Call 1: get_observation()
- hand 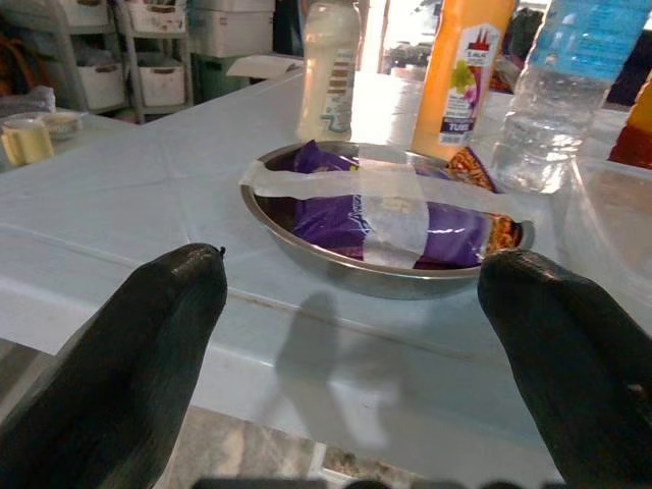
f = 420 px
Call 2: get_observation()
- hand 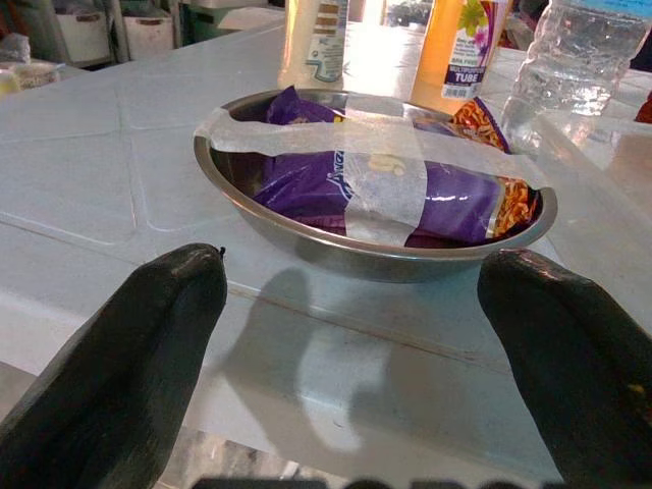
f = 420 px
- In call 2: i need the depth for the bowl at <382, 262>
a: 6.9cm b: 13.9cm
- b
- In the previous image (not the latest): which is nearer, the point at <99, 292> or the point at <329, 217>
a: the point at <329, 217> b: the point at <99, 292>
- b
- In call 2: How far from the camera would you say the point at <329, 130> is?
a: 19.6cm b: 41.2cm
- a
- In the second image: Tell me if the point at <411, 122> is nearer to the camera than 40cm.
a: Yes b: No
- a
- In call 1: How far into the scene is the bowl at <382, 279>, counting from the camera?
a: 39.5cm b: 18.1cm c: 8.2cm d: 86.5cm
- b
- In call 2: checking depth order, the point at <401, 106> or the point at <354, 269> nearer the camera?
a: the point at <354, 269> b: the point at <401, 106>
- a
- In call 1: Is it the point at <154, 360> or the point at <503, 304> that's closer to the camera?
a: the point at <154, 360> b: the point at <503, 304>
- a
